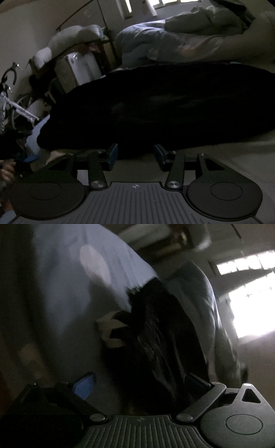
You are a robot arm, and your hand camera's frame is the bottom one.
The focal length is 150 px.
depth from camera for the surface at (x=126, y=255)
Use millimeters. ~344 mm
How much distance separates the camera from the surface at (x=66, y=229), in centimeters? ~13.7 cm
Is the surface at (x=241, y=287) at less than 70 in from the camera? Yes
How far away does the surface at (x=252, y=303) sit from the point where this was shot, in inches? ~48.0 in
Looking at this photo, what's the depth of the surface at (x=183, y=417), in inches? ~2.3 in
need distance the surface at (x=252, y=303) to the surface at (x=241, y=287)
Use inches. ~12.7 in
